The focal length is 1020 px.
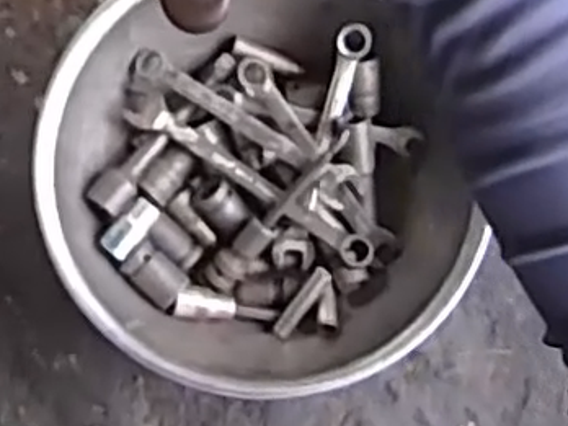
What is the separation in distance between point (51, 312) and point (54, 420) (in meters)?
0.072

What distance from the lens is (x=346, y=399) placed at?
0.686m

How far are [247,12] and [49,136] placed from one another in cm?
15.6

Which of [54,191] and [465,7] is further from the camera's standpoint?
[54,191]

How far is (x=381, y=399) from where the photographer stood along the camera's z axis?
2.263 ft

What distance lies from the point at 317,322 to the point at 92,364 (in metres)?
0.155

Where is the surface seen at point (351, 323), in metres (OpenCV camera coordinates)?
(0.043, 0.071, 0.650)

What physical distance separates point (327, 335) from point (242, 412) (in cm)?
8.7

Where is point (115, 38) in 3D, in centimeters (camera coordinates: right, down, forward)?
(-10.4, -10.7, 63.3)

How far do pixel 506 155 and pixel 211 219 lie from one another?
404mm

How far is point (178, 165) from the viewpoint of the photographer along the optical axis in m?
0.658

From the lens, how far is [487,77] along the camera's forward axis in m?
0.258

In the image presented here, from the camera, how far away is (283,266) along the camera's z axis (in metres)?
0.663

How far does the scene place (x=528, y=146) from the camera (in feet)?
0.845

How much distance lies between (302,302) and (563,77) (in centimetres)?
41.8

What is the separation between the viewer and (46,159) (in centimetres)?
60.7

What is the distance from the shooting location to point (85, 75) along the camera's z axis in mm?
623

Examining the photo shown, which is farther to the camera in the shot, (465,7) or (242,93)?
(242,93)

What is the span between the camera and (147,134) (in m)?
0.659

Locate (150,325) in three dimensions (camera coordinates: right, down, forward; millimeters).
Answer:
(-82, 70, 630)
